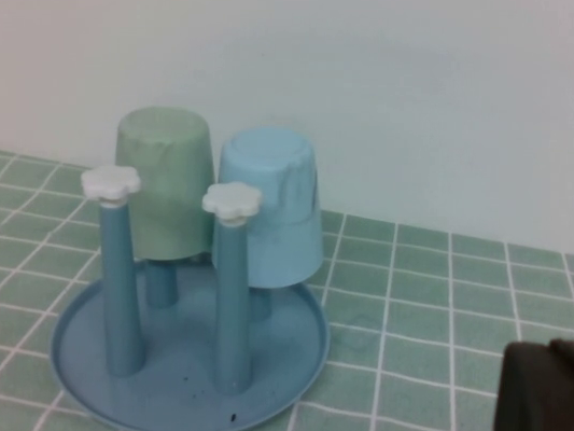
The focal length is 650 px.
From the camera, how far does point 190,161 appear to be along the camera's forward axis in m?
0.338

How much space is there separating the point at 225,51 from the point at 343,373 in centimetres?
23.8

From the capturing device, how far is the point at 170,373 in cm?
35.1

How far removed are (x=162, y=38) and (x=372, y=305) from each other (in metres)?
0.239

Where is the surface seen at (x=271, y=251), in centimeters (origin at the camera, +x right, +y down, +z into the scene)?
(-0.8, 1.9, 33.6)

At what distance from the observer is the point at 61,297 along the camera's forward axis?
1.303 feet

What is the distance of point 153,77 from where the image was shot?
48.3 centimetres

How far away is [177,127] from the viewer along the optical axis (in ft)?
1.118

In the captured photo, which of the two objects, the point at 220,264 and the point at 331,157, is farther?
the point at 331,157

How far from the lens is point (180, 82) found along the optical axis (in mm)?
480

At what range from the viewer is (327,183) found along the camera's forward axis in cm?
49.3

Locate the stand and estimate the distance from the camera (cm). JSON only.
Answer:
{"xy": [180, 376], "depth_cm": 34.9}

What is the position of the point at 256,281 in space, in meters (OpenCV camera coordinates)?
(-0.016, 0.035, 0.342)

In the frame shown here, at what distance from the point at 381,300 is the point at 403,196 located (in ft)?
0.328

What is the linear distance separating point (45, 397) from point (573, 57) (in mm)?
366

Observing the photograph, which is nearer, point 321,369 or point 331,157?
point 321,369

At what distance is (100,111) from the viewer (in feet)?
1.665
